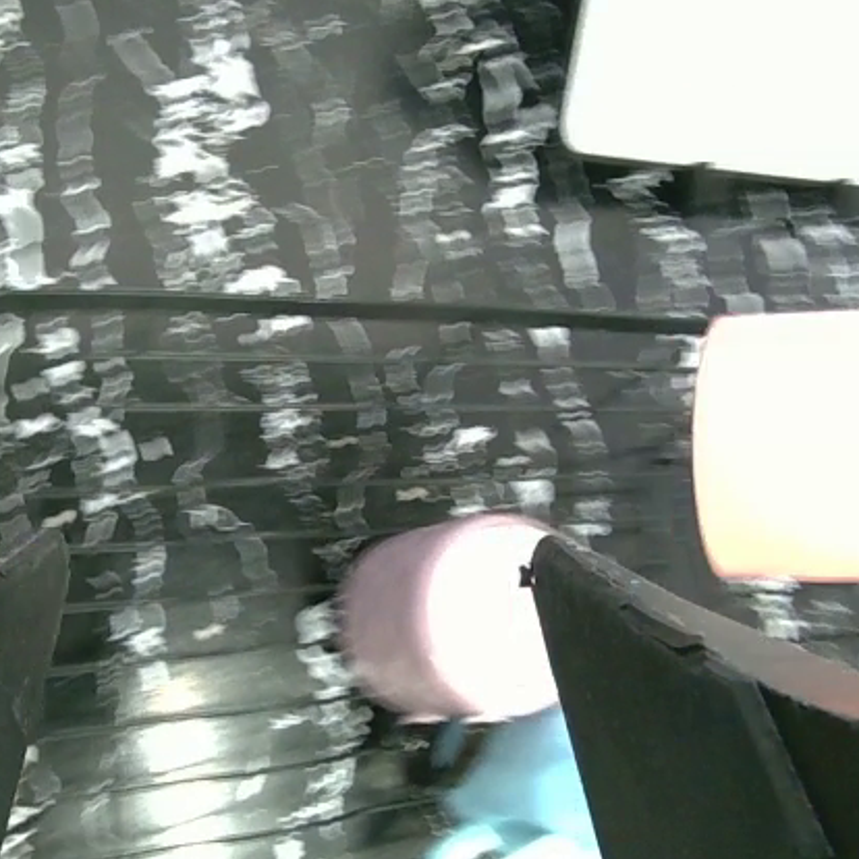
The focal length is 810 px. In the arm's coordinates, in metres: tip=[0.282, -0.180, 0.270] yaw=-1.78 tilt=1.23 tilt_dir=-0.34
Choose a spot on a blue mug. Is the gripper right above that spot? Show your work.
Blue mug: at (523, 837)
Going straight down, the gripper lands at: (109, 662)
Error right in the picture ≈ 0.158 m
Error up in the picture ≈ -0.069 m
Picture right, in the arm's axes = (cos(yaw), sin(yaw)) = (cos(-1.78), sin(-1.78)) = (-0.208, -0.978)
Picture up, in the arm's axes = (-sin(yaw), cos(yaw)) = (0.978, -0.208)
Move = error right × picture right + error up × picture up = 0.158 × (-0.208, -0.978) + (-0.069) × (0.978, -0.208) = (-0.100, -0.140) m
Target = tip + move = (0.282, -0.180) + (-0.100, -0.140) = (0.182, -0.320) m
Distance to move = √((-0.100)² + (-0.140)²) = 0.172 m
Lined up (within 0.02 m)? 0.172 ≥ 0.02, so no
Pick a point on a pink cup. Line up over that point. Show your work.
Pink cup: at (440, 621)
Going straight down, the gripper lands at: (109, 662)
Error right in the picture ≈ 0.111 m
Error up in the picture ≈ 0.012 m
Picture right, in the arm's axes = (cos(yaw), sin(yaw)) = (cos(-1.78), sin(-1.78)) = (-0.208, -0.978)
Picture up, in the arm's axes = (-sin(yaw), cos(yaw)) = (0.978, -0.208)
Move = error right × picture right + error up × picture up = 0.111 × (-0.208, -0.978) + 0.012 × (0.978, -0.208) = (-0.011, -0.111) m
Target = tip + move = (0.282, -0.180) + (-0.011, -0.111) = (0.271, -0.291) m
Distance to move = √((-0.011)² + (-0.111)²) = 0.112 m
Lined up before the move (within 0.02 m)? 0.112 ≥ 0.02, so no
